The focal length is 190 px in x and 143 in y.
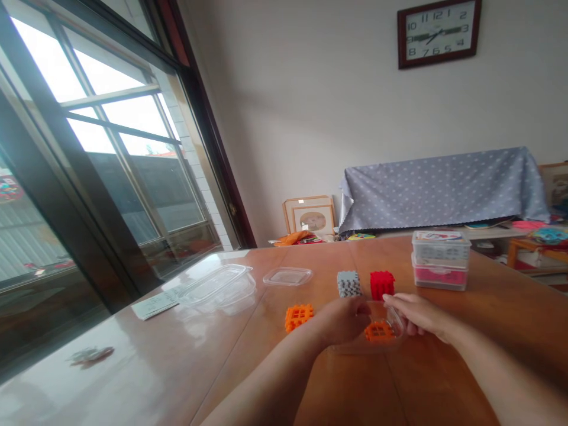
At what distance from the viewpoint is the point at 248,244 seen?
6.198 feet

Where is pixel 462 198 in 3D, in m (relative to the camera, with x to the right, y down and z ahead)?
(1.422, -0.161, 1.288)

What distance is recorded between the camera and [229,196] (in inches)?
68.21

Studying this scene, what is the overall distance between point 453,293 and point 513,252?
138.5 centimetres

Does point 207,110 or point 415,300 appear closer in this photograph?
point 415,300

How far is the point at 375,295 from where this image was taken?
1.460 ft

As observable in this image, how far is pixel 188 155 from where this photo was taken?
70.55 inches

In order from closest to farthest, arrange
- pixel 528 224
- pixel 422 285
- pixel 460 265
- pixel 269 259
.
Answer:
pixel 460 265, pixel 422 285, pixel 269 259, pixel 528 224

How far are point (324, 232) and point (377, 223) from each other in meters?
0.49

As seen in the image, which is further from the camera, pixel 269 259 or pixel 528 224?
pixel 528 224

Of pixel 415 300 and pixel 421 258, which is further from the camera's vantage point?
pixel 421 258

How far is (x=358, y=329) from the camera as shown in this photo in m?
0.27

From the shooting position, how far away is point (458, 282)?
39.9 centimetres

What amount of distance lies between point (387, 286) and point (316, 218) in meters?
1.40

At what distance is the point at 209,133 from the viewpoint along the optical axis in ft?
5.18

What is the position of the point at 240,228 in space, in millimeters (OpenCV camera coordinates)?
(-381, 197, 1818)

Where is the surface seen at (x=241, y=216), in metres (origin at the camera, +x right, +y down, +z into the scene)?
(-0.371, 0.045, 1.808)

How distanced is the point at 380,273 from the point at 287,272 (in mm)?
352

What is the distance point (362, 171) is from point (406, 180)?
0.35 metres

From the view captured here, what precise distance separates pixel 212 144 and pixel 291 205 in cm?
89.1

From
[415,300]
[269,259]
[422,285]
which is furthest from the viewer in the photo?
[269,259]

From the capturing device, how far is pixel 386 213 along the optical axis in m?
1.42

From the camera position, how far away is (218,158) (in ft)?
5.41
